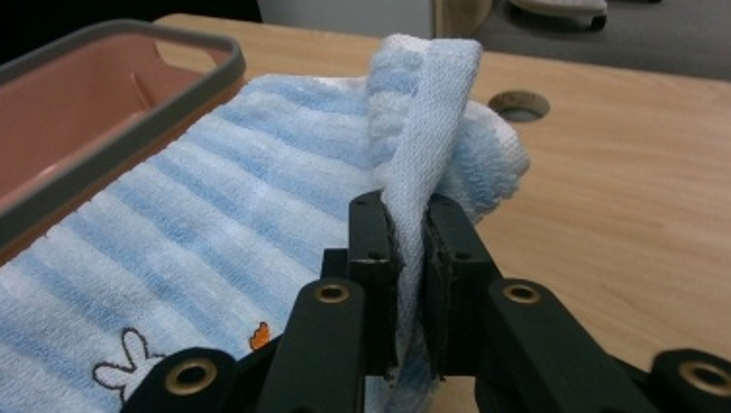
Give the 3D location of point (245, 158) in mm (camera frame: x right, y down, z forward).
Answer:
(-51, -21, 178)

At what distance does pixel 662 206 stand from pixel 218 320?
26.5 cm

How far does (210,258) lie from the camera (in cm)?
14.7

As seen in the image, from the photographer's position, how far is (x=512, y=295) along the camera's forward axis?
70 mm

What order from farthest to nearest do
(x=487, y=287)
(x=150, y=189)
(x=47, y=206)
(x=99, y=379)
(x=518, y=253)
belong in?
(x=518, y=253)
(x=47, y=206)
(x=150, y=189)
(x=99, y=379)
(x=487, y=287)

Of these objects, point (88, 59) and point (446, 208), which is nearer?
point (446, 208)

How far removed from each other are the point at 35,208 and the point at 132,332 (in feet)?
0.418

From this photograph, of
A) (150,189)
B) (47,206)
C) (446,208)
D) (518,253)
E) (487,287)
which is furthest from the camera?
(518,253)

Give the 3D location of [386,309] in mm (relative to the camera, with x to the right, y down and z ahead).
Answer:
(4, 19, 79)

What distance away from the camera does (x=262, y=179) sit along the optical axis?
172mm

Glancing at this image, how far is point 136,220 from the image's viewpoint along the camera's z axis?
154 mm

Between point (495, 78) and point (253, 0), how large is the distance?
131.7cm

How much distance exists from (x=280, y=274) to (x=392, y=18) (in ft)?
4.871

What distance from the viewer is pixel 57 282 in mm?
131

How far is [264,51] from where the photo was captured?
0.495 m

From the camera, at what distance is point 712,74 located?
1.296m

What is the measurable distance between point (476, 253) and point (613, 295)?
7.24 inches

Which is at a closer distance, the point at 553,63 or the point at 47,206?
the point at 47,206

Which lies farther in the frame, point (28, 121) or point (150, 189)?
point (28, 121)

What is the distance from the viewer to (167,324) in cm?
13.0

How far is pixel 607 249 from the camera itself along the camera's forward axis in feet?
0.793

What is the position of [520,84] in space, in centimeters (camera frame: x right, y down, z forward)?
(13.9, -10.9, 37.4)

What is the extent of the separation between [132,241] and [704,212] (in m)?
0.304
